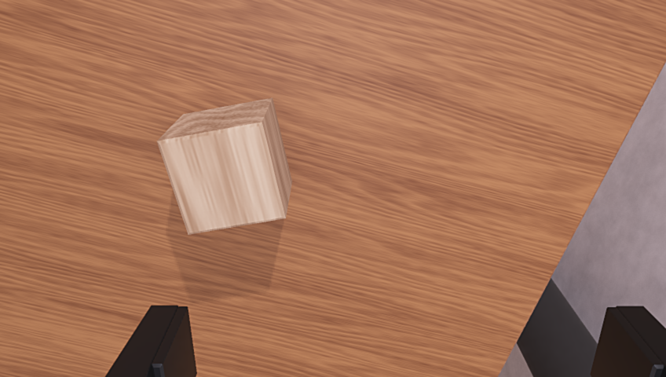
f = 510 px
The distance from the camera to the block @ (x=228, y=166) is 20.7 cm.
The actual distance between the spot at (x=646, y=1) and the block @ (x=228, y=166) is close to 19.4 cm.
Checking the spot at (x=189, y=55) against the spot at (x=399, y=241), the farther from the camera turns out to be the spot at (x=399, y=241).
The z-distance from the camera to the spot at (x=411, y=201) is 26.1 cm.
The camera is separated from the spot at (x=646, y=1) by 22.3 cm.
From the viewpoint of this photo, the spot at (x=371, y=241) is 27.0 cm away.
